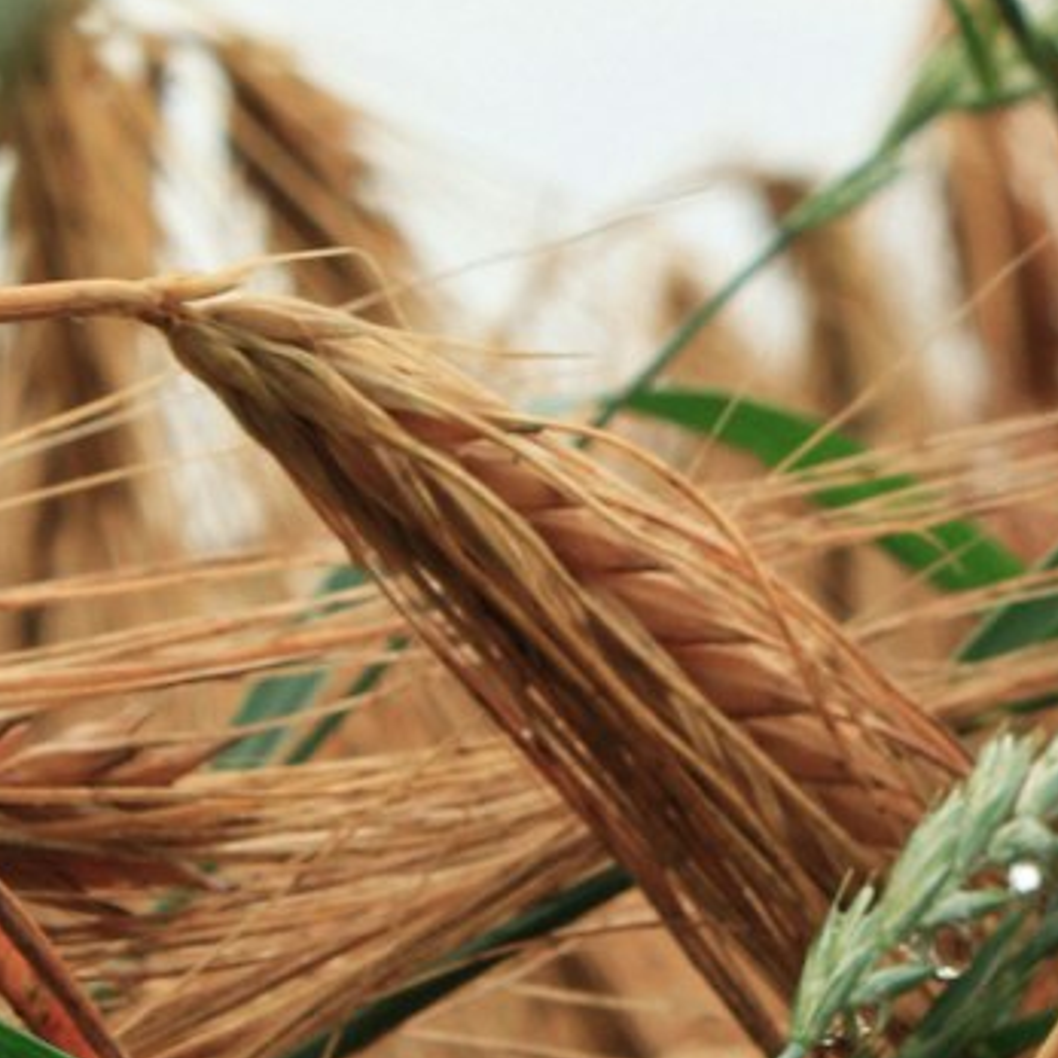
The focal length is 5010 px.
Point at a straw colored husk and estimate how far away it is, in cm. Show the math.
Pixel: (593, 632)
Opposite edges: (163, 294), (867, 870)
Size in the image = √((867 - 163)² + (870 - 294)²) = 910 px
Real size ≈ 7.3 cm
Distance from the camera = focal length × real size / size in the image = 5010 × 7.3 / 910 = 40.2 cm
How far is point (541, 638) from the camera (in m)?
0.395
